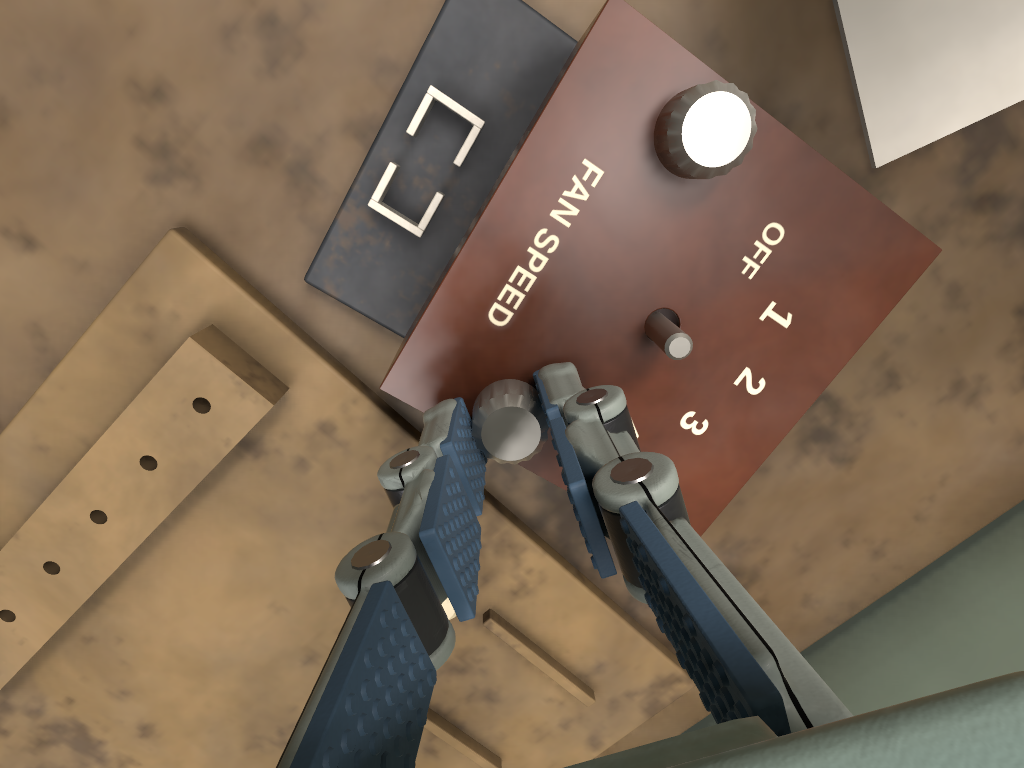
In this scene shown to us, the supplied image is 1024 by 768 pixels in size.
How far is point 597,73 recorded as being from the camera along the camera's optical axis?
0.160 meters

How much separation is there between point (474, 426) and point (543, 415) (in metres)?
0.021

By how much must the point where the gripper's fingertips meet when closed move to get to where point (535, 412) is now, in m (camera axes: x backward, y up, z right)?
(-0.007, 0.009, 0.007)

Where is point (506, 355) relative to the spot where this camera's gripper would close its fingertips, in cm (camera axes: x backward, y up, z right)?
(-1.6, 2.7, -0.2)

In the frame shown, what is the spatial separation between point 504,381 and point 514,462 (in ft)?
0.085

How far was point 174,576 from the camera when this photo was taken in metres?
0.283

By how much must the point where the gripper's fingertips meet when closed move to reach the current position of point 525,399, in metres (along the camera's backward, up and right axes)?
(-0.007, 0.013, 0.004)

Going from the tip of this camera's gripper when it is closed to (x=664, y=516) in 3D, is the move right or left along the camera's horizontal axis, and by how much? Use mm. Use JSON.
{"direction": "right", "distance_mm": 25}

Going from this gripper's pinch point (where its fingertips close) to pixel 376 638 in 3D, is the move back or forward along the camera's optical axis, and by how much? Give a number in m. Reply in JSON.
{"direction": "back", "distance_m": 0.073}

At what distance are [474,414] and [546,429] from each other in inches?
0.89

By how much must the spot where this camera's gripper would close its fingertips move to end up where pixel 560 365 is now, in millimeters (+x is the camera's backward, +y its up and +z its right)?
(-8, 23, 15)

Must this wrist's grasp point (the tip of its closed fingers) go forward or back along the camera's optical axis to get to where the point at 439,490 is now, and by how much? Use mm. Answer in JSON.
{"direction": "back", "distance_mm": 38}

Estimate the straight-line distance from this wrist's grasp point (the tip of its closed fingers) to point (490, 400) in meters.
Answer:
0.015

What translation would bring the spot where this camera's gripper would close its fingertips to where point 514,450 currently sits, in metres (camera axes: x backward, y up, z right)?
(-0.009, -0.003, 0.001)

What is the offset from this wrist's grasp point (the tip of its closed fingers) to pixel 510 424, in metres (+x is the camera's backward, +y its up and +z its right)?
(-0.006, 0.005, 0.000)

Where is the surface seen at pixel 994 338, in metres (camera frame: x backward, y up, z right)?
(-0.271, 0.021, 0.223)

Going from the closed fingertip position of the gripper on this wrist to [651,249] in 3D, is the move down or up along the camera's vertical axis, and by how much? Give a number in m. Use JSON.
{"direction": "up", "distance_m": 0.058}

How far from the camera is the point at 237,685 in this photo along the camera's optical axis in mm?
307

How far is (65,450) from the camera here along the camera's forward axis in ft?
0.848

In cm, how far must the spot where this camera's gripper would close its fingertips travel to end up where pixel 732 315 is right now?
8.1
